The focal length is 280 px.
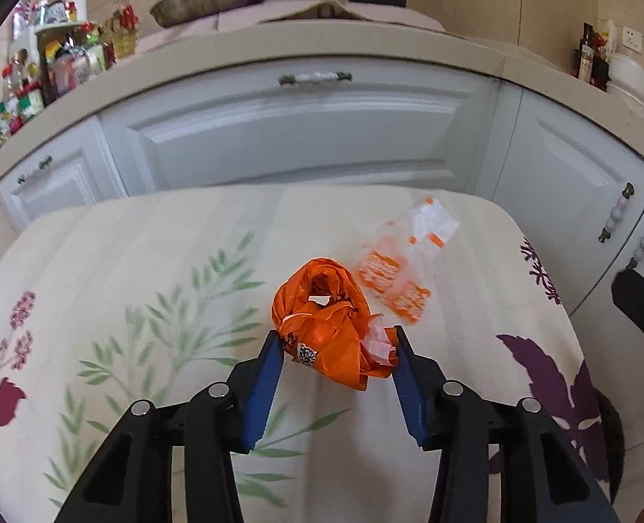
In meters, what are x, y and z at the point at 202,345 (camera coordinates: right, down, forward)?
(-0.069, 0.048, 0.142)

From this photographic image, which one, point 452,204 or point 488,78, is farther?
point 488,78

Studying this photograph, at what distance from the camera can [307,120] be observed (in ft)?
1.42

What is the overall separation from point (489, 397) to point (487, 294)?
7.2cm

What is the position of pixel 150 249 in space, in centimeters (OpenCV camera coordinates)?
(-14.7, -1.1, 20.4)

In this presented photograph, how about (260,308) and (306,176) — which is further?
(306,176)

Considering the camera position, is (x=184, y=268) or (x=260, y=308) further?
(x=184, y=268)

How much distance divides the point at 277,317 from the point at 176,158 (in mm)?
449

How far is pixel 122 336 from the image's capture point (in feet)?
0.47

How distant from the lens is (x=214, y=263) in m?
0.19

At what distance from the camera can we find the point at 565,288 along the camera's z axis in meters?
0.39

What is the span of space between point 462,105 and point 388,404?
22.77 inches

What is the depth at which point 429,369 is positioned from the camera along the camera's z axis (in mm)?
84

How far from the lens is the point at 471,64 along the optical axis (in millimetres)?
372

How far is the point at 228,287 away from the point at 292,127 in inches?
14.31

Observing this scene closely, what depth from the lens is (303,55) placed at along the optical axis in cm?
34.6

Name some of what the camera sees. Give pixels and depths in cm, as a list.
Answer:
- crumpled orange plastic bag [327, 326]: 10.1 cm
- floral-clothed counter [151, 281]: 17.8 cm

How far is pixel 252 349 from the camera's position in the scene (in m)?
0.14
